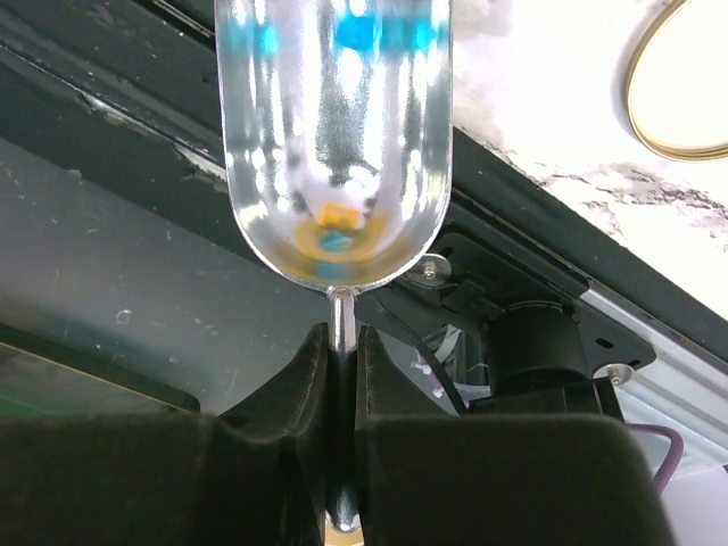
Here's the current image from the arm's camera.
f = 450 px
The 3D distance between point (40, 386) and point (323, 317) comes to 14.4 in.
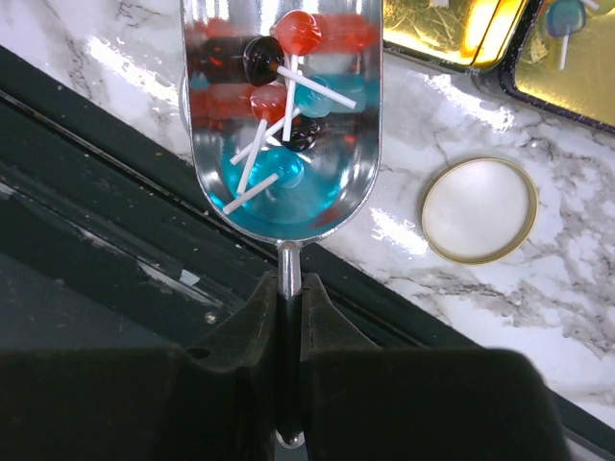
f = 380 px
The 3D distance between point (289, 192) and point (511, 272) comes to 10.3 in.
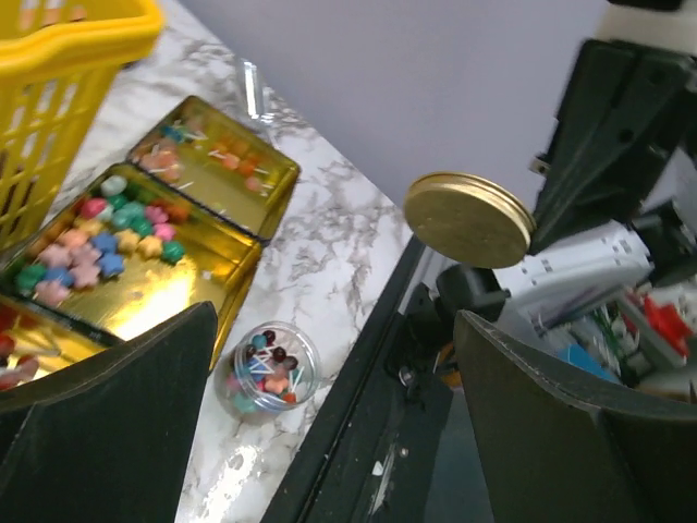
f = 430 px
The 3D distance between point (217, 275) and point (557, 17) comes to 23.1 in.
